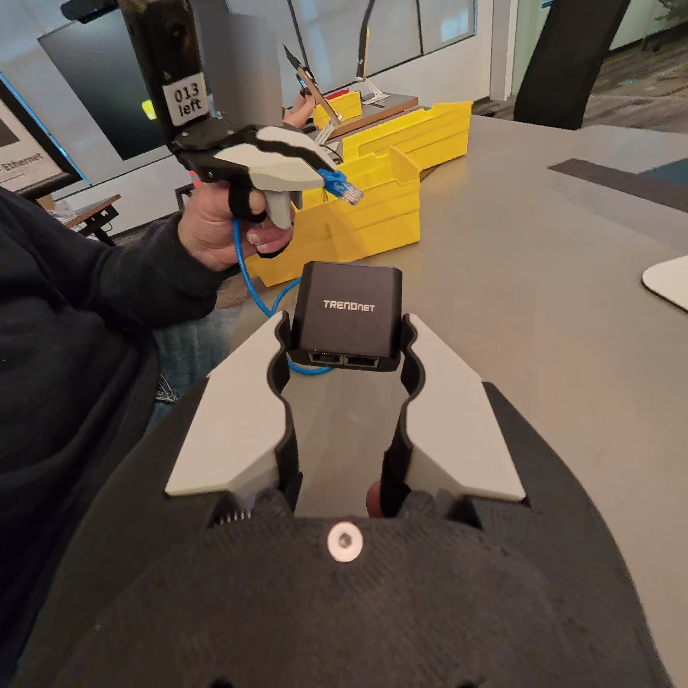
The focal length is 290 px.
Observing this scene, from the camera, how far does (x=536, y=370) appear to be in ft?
0.801

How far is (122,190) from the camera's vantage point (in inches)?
166.04

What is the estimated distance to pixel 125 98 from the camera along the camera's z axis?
280.0cm

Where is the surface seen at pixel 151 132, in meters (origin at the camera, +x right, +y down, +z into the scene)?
(-2.000, -2.197, 2.997)

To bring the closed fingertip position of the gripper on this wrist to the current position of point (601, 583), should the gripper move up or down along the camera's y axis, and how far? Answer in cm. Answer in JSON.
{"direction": "down", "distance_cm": 5.5}

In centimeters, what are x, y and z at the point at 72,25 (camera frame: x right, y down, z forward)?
(-232.4, -272.3, 246.8)

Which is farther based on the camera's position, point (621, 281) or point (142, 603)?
point (621, 281)

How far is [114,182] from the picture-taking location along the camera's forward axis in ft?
13.631

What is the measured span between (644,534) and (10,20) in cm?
611.4

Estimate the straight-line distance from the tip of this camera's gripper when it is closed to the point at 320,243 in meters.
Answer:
0.321

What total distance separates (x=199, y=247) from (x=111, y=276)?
150 mm

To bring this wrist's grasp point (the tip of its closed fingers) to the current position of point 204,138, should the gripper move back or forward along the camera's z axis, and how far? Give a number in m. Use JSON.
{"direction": "forward", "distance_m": 0.090}

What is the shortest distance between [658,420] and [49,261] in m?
0.602

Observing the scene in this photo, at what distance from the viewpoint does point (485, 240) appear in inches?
16.09

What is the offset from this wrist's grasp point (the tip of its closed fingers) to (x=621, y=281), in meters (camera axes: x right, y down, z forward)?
(0.275, -0.048, 0.135)

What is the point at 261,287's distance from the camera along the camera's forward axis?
50.8 centimetres

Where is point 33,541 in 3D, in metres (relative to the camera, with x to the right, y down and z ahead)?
(-0.273, 0.174, 0.254)

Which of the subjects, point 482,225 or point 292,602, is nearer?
point 292,602

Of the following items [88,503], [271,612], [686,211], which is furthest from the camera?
[686,211]

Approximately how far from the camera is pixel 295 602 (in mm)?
43

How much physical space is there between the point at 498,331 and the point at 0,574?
48.6 centimetres

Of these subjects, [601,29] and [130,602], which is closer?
[130,602]

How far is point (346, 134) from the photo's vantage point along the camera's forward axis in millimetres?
1556

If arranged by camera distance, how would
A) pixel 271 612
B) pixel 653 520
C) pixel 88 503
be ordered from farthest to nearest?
pixel 88 503 → pixel 653 520 → pixel 271 612

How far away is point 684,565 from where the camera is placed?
0.476 ft

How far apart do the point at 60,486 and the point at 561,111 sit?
144.1cm

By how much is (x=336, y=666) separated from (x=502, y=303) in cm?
33.5
